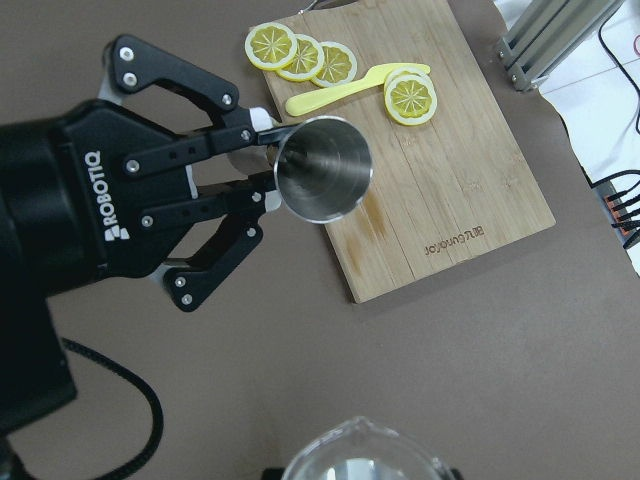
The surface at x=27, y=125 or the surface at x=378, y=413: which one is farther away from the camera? The surface at x=378, y=413, by depth.
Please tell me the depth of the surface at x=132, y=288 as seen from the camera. 46cm from the camera.
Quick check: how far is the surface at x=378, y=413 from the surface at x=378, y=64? Around 38cm, point to point.
